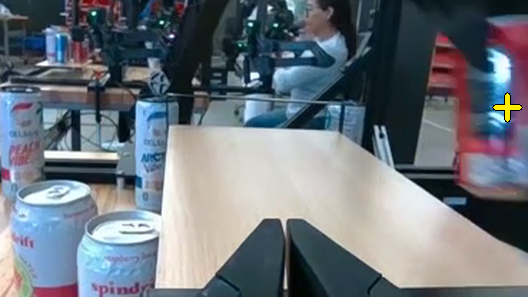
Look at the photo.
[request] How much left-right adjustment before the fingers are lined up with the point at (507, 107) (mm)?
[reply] right: 166
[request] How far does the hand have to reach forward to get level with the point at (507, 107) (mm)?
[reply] 210
